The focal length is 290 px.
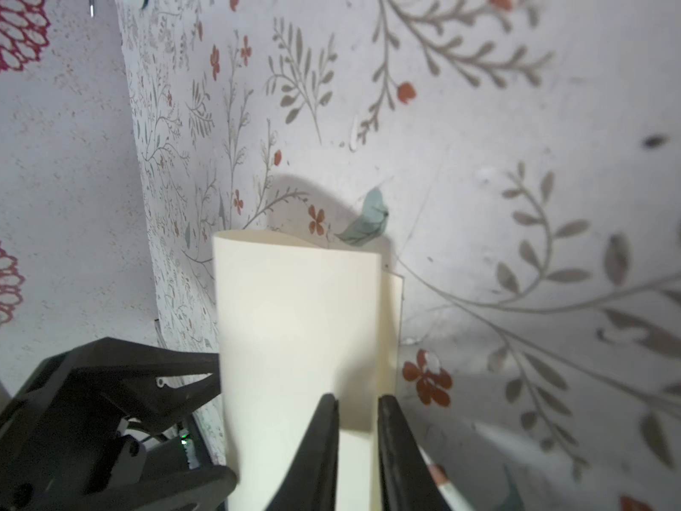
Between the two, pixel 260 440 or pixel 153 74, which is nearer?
pixel 260 440

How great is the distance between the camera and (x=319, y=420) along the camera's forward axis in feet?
0.266

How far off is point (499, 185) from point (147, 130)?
0.443m

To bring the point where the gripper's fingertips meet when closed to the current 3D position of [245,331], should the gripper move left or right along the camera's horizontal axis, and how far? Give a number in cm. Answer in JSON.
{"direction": "left", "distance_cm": 4.4}

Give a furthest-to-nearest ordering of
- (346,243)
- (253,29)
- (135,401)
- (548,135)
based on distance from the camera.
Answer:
(135,401)
(253,29)
(346,243)
(548,135)

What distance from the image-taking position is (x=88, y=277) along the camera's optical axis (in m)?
0.555

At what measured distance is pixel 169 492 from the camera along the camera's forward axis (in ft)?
0.385

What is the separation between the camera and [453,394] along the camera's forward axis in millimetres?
79

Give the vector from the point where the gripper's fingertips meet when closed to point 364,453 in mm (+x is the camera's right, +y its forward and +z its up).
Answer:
(3, 1, -14)

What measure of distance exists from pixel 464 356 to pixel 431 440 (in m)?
0.032

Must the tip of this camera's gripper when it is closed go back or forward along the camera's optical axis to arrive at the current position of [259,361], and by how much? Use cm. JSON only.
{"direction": "forward", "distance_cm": 2.3}

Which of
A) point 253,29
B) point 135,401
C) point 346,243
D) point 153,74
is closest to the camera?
point 346,243

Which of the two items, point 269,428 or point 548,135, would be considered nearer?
point 548,135

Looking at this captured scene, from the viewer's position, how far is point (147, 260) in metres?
0.602

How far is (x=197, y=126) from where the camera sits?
0.220 metres

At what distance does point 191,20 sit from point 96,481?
26.2cm

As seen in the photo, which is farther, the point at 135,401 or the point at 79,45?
the point at 79,45

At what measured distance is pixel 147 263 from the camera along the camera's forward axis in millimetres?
604

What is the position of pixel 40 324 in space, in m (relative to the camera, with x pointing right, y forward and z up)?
(-0.514, 0.532, -0.110)

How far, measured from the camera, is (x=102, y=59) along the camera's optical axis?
48.4 centimetres

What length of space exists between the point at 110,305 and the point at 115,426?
1.694ft

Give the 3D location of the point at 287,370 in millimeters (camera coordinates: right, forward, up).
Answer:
(-19, 109, -40)

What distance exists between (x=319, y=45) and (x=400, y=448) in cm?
12.0

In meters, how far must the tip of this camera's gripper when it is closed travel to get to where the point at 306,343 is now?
0.027

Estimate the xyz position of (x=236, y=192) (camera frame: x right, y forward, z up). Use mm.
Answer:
(-64, 180, 37)

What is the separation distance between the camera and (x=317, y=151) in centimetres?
11.0

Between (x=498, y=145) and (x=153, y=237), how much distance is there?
538 mm
